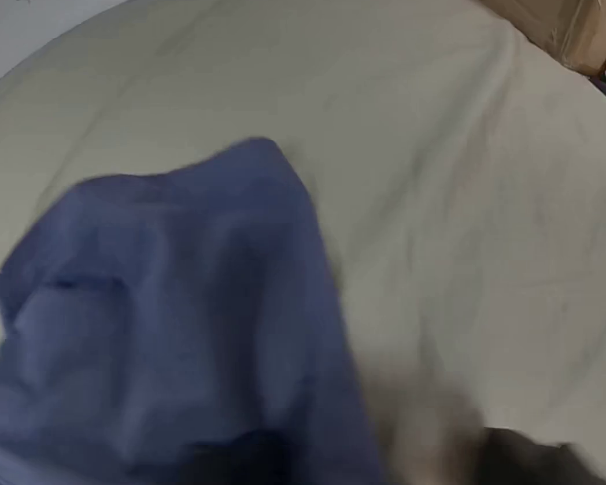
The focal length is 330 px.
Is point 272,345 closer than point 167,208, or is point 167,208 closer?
point 272,345

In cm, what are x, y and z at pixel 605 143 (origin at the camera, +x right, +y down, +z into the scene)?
(19.8, -8.1, 15.3)

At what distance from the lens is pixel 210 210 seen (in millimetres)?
137

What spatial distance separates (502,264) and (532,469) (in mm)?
81

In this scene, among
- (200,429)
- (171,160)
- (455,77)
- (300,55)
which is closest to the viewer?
(200,429)

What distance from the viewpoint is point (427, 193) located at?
135 mm

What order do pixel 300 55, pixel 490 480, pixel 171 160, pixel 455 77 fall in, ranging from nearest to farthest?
pixel 490 480 < pixel 171 160 < pixel 455 77 < pixel 300 55

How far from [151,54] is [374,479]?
1.185 feet

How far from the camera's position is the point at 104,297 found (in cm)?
12.0

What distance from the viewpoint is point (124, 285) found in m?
0.121

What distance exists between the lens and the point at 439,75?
19.1cm

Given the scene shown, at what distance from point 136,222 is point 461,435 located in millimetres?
144

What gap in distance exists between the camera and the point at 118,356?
10.6cm

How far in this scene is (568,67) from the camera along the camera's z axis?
0.722ft

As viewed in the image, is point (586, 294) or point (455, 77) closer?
point (586, 294)

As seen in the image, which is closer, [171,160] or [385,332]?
[385,332]

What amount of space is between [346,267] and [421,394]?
5.3cm

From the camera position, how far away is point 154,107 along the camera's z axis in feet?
0.670

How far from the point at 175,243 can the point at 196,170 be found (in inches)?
1.61

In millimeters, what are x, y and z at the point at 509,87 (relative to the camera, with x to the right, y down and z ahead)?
(135, -116, 184)

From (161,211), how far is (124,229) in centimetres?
1.8

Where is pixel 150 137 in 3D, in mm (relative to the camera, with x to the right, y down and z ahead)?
(-93, -64, 184)

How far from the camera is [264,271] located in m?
0.123
